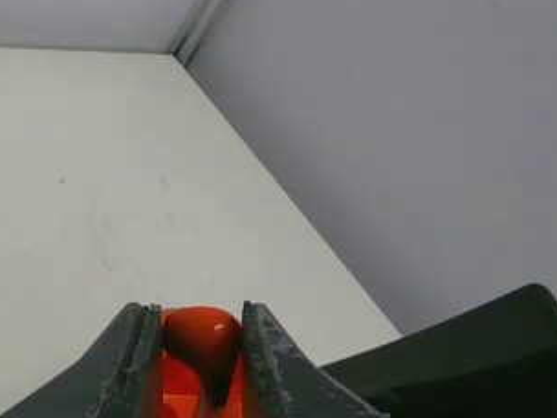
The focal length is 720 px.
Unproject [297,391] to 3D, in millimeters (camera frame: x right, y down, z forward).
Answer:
(2, 25, 97)

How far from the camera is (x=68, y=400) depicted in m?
0.09

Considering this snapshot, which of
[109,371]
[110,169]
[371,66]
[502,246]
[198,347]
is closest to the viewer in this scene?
[109,371]

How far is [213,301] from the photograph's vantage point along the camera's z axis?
631mm

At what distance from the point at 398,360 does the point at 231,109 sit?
2.383 feet

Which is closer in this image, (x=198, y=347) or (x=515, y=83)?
(x=198, y=347)

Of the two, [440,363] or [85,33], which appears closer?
[440,363]

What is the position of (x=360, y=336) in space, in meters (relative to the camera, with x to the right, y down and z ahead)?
(0.079, 0.126, 0.716)

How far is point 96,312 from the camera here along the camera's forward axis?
0.55 m

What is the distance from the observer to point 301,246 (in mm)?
769

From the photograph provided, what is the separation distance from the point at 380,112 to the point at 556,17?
193 millimetres

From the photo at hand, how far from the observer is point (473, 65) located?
73.3 cm

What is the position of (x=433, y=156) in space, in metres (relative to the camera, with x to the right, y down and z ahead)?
(0.158, -0.053, 0.765)

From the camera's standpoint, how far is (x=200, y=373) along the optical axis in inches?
5.64

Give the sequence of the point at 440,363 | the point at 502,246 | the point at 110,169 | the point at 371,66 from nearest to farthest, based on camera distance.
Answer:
1. the point at 440,363
2. the point at 110,169
3. the point at 502,246
4. the point at 371,66

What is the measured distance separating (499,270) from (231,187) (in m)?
0.28

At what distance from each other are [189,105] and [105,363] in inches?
29.76

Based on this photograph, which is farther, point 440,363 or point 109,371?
point 440,363

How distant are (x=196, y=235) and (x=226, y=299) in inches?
2.96

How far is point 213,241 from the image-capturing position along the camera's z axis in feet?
2.26

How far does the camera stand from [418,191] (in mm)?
778

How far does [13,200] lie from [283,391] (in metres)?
0.53

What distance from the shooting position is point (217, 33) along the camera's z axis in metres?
0.92
